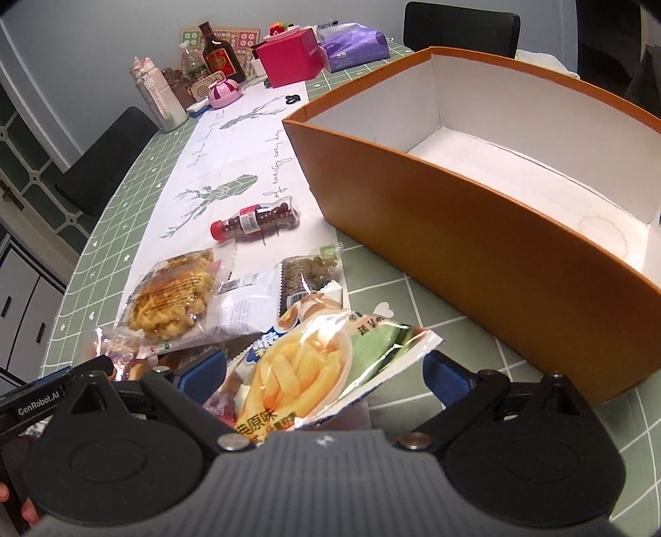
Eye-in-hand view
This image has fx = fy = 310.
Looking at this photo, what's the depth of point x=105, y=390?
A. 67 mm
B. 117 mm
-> A.
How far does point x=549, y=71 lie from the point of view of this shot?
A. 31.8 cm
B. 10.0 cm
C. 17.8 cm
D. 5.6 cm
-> C.
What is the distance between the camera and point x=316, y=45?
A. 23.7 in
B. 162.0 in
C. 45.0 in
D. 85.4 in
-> A.
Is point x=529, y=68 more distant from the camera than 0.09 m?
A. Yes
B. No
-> A.
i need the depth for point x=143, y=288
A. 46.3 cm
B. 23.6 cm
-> B.
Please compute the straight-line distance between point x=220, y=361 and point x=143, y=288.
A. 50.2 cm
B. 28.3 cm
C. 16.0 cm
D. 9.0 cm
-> C.
